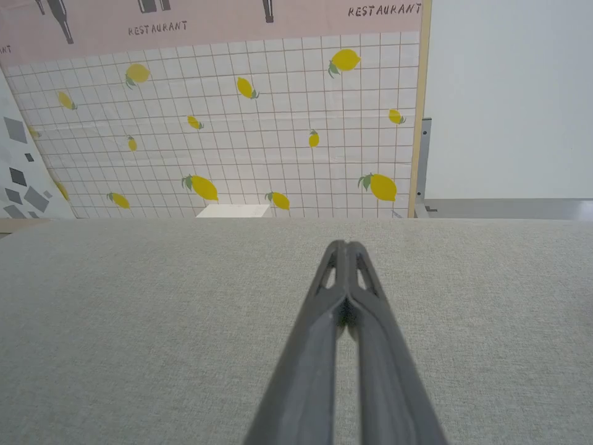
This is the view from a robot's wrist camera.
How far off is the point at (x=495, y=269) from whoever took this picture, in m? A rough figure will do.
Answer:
I'd say 0.31 m.
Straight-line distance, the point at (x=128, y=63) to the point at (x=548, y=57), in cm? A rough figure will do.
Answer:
Approximately 123 cm.
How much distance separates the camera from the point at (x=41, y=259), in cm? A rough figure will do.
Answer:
It's roughly 45 cm from the lens.
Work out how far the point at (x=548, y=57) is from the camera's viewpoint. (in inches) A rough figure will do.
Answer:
I'd say 31 in.
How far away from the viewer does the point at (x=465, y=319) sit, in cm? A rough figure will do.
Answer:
It's roughly 25 cm from the lens.
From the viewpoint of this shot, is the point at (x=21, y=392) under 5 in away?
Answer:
No
